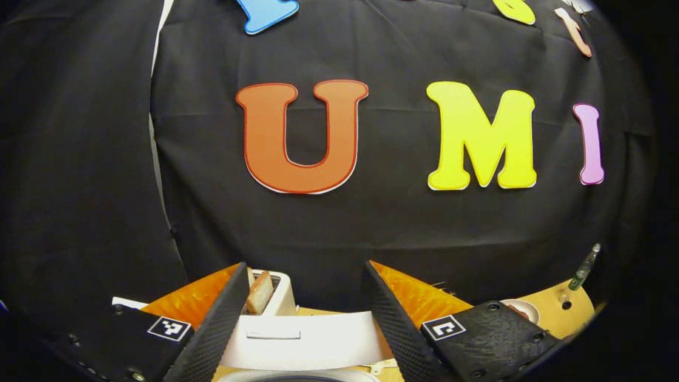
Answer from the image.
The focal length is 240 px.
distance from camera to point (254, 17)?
~44.0 cm

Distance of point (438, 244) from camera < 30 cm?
no

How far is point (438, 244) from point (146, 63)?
~95.1 cm

